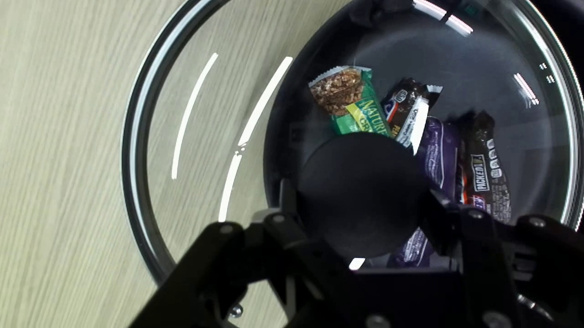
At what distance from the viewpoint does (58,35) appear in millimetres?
300

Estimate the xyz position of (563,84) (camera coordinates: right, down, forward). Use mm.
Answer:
(157, -47, 196)

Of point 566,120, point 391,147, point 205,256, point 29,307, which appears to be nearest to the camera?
point 205,256

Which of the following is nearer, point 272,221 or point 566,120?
point 272,221

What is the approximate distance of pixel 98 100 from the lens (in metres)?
0.309

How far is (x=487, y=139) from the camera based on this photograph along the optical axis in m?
0.274

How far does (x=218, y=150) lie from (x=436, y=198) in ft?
0.714

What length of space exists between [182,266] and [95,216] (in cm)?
28.1

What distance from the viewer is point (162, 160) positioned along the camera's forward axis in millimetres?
316

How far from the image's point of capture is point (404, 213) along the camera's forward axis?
0.146 metres

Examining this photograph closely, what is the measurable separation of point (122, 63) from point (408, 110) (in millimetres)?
255

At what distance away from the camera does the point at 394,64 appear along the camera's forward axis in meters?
0.282

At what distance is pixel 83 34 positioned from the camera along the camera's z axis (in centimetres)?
30.0

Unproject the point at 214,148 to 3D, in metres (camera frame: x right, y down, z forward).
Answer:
(-0.074, -0.015, 0.312)

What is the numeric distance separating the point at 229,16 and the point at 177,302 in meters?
0.267

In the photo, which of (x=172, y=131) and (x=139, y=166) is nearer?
(x=139, y=166)

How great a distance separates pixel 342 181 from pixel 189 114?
0.206m

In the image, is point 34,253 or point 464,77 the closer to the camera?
point 464,77

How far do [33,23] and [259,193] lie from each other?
25.3cm

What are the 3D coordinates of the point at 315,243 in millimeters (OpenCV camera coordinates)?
(7, 24, 100)

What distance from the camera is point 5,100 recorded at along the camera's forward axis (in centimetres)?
31.1

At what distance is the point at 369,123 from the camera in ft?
0.880

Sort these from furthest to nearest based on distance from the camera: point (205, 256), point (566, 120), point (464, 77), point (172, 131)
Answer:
point (172, 131) > point (464, 77) > point (566, 120) > point (205, 256)
